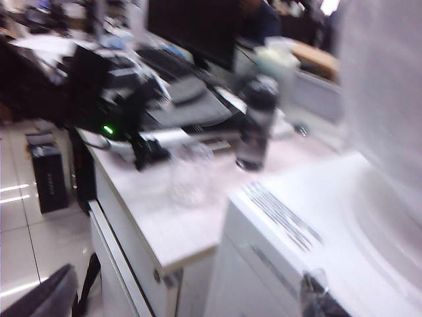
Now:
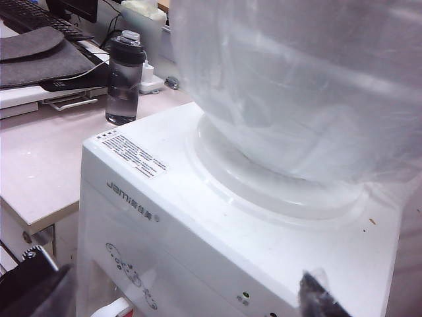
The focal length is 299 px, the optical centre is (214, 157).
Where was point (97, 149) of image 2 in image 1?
[245, 207]
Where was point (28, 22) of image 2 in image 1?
[175, 72]
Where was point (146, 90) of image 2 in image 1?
[274, 135]
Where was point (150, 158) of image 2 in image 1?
[303, 225]
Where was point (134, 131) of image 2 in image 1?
[282, 189]
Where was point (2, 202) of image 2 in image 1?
[141, 237]
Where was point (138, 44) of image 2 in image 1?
[276, 93]
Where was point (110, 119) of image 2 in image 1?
[240, 164]
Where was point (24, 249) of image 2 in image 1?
[152, 285]
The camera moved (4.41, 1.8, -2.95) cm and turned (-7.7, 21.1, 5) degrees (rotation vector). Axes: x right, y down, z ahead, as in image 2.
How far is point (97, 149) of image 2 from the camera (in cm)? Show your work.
Same point in image 1: (245, 207)
Lens distortion: small
Corrected for the turn = (245, 207) rotated by (7.7, -21.1, -5) degrees = (136, 169)
Shift in x = 136 - 97 = 39 px
Pixels from centre = 136 - 214 = -78 px
Depth = (focal length * move right - pixels from centre * move ahead) / shift = (299 * 4.41 - (-78) * (-2.95)) / 39 = (1318.59 - 230.1) / 39 = 1088.49 / 39 = 27.9 cm
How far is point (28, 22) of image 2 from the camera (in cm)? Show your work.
Same point in image 1: (175, 72)
Lens distortion: small
Corrected for the turn = (175, 72) rotated by (7.7, -21.1, -5) degrees = (34, 21)
Shift in x = 34 - 28 = 6 px, too small to triangulate
Depth by eye ~ 86.2 cm
